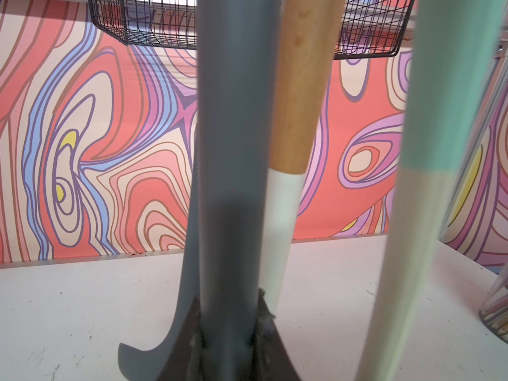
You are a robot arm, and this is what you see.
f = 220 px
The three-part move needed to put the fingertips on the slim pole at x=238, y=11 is 3 mm right, 97 mm up and 5 mm back.
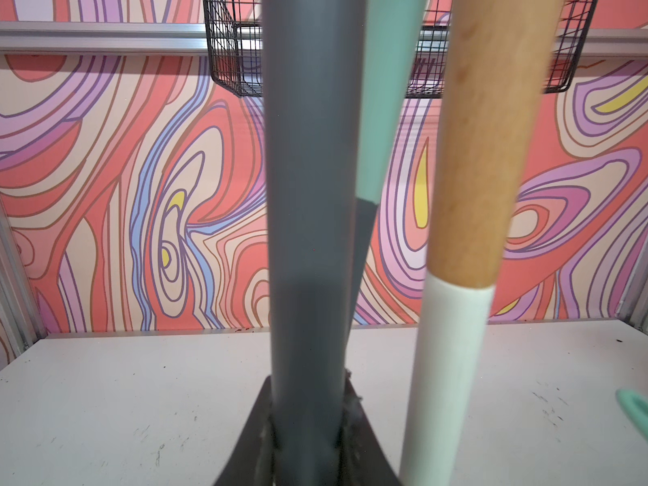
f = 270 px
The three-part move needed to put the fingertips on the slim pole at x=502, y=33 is 33 mm right, 96 mm up and 7 mm back.
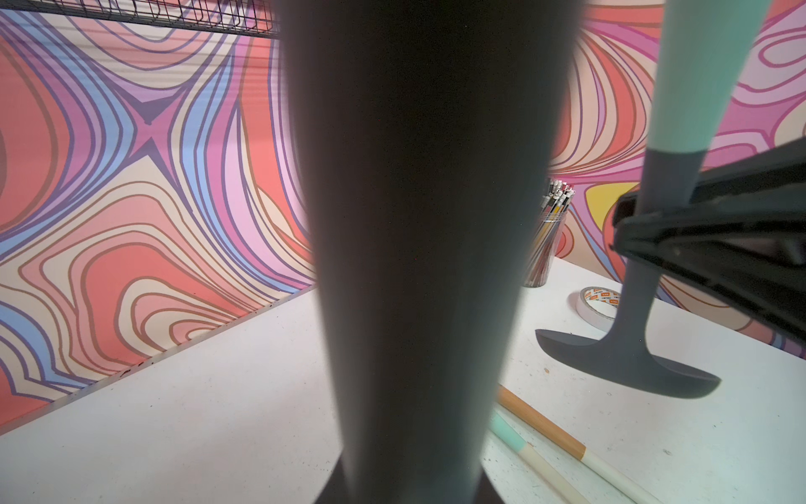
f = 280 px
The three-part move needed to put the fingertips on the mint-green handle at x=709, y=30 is 81 mm right, 103 mm up and 29 mm forward.
